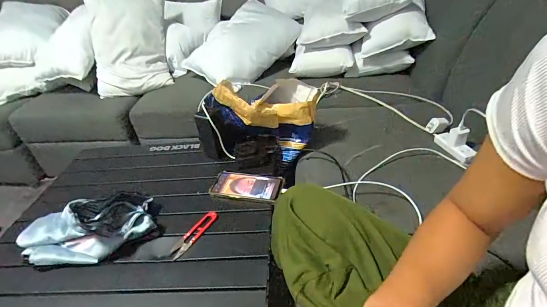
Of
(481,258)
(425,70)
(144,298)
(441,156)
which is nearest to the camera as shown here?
(481,258)

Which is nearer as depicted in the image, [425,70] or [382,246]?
[382,246]

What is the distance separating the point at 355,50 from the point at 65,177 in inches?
43.02

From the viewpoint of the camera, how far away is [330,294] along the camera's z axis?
0.414m

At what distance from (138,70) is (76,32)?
1.136ft

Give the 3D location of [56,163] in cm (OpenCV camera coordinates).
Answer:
(-107.7, 4.7, 146.0)

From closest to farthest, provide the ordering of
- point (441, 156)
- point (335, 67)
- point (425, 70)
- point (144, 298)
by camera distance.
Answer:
1. point (144, 298)
2. point (441, 156)
3. point (425, 70)
4. point (335, 67)

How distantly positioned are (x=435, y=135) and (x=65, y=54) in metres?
1.603

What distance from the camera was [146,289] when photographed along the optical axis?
20.21 inches

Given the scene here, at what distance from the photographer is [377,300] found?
0.277 metres

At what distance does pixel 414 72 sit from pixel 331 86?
31.7cm

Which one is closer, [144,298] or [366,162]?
[144,298]

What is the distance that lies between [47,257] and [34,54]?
129.7 centimetres

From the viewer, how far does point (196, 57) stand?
133.3 centimetres

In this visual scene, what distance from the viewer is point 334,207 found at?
479 mm

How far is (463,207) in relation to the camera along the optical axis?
34.3 centimetres

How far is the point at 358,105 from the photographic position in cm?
107.0

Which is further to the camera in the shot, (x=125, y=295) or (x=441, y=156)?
(x=441, y=156)

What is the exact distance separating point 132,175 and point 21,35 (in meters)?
1.204

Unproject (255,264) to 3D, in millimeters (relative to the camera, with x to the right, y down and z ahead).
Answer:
(-33, 203, 535)

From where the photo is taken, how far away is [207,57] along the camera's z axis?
133.7 cm

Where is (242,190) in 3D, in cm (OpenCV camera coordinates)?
(-7.2, 8.4, 67.6)

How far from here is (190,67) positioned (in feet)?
4.432
